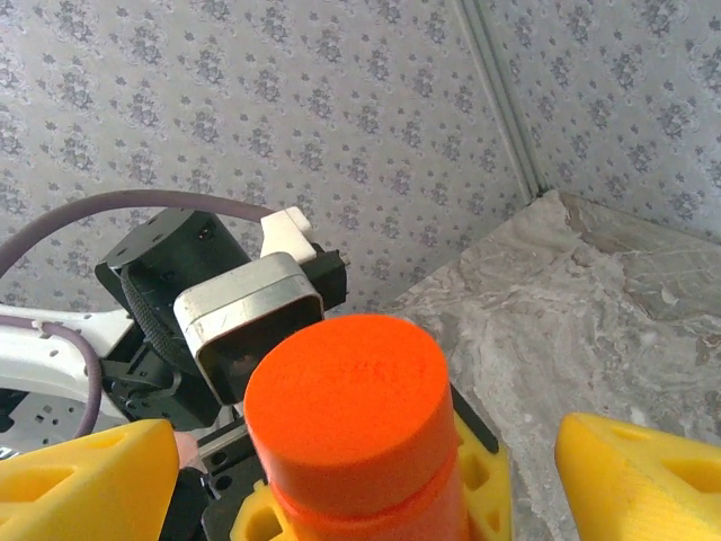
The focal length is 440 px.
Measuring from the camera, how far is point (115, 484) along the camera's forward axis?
0.238ft

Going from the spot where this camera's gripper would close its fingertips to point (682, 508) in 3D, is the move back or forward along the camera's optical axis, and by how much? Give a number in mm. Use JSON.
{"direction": "back", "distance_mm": 35}

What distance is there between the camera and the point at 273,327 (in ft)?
0.444

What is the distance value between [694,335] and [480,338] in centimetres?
25.7

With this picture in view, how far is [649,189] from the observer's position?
2.105 ft

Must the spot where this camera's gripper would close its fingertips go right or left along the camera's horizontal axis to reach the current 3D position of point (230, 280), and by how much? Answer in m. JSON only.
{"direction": "left", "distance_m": 0.043}

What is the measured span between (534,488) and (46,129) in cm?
77.5

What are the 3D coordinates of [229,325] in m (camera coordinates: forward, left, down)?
(0.128, 0.039, 0.016)

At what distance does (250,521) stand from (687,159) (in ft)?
2.131

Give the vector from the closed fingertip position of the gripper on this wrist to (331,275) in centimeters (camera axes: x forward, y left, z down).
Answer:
(6.3, 1.2, -3.4)

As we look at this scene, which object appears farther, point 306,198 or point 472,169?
point 472,169

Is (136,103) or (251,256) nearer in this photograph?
(136,103)

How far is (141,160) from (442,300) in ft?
1.739

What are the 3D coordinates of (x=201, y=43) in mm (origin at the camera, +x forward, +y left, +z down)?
(634, 234, -331)

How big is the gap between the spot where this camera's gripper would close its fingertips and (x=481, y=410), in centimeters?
50.9

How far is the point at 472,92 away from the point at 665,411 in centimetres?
58.9

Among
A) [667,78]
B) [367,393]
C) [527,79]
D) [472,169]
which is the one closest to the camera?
[367,393]

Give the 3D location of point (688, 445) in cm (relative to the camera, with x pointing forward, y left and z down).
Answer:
(7.3, -5.5, 2.9)

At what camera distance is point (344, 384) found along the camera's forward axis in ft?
0.305

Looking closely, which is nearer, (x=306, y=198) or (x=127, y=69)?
(x=127, y=69)

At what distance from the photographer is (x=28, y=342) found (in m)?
0.298

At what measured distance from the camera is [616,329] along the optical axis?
0.549 meters

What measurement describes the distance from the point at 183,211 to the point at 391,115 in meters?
0.610

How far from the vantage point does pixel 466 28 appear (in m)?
0.737

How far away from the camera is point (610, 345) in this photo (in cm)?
53.8

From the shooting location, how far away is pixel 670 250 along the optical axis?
1.964 ft

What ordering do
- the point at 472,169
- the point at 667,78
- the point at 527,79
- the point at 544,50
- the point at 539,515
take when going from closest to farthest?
the point at 539,515 → the point at 667,78 → the point at 544,50 → the point at 527,79 → the point at 472,169
